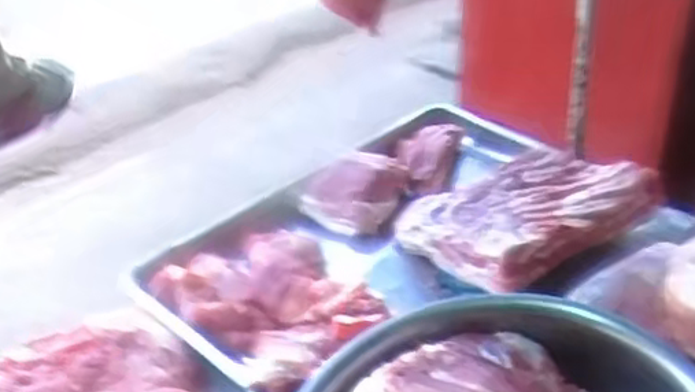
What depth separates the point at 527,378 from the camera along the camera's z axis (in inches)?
29.40

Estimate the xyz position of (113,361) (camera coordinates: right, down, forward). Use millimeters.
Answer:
(-242, 173, 887)

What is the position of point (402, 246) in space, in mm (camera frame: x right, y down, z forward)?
(72, 65, 1067)

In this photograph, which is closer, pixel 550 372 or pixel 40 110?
pixel 40 110

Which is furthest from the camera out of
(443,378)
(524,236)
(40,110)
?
(524,236)

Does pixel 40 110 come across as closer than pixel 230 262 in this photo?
Yes

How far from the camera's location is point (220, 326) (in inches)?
38.48

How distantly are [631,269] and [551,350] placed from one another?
158 millimetres

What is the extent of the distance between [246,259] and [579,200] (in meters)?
0.42

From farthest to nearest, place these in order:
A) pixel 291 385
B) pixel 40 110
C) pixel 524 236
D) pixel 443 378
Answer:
pixel 524 236 > pixel 291 385 > pixel 443 378 > pixel 40 110

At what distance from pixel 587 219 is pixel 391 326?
0.32 meters

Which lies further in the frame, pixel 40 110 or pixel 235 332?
pixel 235 332

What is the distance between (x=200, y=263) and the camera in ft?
3.43

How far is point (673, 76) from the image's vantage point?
2040 millimetres

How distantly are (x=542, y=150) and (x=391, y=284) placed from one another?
31.4 centimetres

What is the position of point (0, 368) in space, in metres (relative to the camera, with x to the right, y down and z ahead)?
(-0.357, 0.180, 0.898)

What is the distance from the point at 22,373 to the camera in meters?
0.89

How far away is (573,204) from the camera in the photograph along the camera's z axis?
99.3 cm

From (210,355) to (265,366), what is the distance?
0.08m

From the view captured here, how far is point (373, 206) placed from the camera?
111.1 cm

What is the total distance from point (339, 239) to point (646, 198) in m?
0.41

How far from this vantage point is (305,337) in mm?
921

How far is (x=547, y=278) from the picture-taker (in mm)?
952
